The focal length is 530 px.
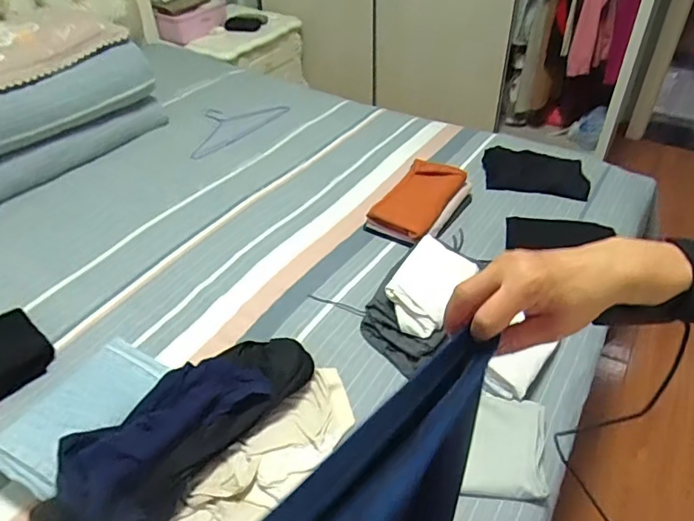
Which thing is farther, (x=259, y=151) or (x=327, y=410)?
(x=259, y=151)

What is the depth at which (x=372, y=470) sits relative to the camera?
0.288 meters

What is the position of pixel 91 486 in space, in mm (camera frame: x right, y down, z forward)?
(-364, 324, 792)

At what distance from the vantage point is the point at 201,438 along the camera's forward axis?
0.874 metres

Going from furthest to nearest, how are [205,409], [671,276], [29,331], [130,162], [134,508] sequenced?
[130,162]
[29,331]
[205,409]
[134,508]
[671,276]

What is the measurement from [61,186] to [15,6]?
0.692 metres

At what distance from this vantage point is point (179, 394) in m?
0.923

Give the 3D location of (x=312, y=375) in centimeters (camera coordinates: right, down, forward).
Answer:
(-6.3, 22.0, 102.6)

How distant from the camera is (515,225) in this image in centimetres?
138.6

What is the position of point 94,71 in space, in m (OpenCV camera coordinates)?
(-0.746, -0.562, 1.647)

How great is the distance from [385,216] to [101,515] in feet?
2.822

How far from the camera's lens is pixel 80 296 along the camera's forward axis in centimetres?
126.9

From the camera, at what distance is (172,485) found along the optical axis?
2.728 ft

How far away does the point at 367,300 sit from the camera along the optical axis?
118.9 centimetres

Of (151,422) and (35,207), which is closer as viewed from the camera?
(151,422)

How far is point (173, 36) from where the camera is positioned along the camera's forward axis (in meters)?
2.461

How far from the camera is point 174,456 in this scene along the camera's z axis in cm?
84.7

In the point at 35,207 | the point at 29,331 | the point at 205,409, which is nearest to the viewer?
the point at 205,409

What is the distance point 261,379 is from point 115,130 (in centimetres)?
117.8

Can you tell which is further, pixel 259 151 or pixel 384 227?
pixel 259 151

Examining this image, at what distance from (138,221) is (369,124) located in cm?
85.6

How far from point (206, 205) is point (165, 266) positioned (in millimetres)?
304
